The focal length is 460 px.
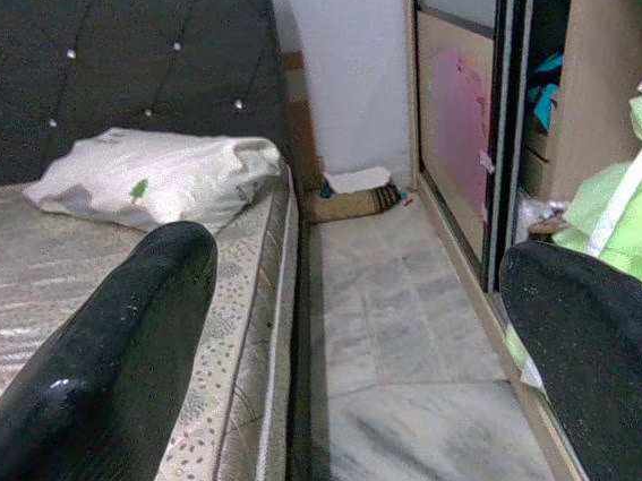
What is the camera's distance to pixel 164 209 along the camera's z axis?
92.1 centimetres

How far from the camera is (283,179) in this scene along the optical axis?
1.215m

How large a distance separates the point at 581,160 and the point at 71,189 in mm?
1141

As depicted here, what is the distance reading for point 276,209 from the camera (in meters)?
1.075

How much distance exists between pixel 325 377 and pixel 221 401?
0.518 meters

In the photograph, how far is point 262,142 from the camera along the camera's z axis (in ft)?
3.501

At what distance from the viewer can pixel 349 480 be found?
2.904 feet

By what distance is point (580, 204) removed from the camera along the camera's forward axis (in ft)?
2.439

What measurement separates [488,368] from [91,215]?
3.193 ft

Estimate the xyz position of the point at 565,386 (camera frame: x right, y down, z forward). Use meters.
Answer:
(0.043, 0.026, 0.081)

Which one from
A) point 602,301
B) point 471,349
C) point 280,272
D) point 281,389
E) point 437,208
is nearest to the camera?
point 602,301

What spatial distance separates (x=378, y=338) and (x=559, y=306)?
1.123 metres

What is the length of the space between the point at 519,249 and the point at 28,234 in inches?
48.03

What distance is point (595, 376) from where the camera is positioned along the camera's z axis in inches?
2.81

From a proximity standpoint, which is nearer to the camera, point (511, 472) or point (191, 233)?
point (191, 233)

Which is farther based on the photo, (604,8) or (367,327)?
(367,327)

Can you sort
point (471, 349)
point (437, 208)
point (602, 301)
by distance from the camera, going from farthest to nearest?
1. point (437, 208)
2. point (471, 349)
3. point (602, 301)

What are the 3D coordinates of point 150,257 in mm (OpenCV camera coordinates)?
(-30, 3, 81)

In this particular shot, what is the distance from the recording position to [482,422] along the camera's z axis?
0.947 meters

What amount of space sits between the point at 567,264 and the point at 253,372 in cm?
63.5

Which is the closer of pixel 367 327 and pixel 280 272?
pixel 280 272

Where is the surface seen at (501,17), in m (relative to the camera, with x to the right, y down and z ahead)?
(0.344, -0.427, 0.860)

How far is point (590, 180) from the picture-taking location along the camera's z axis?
29.21 inches
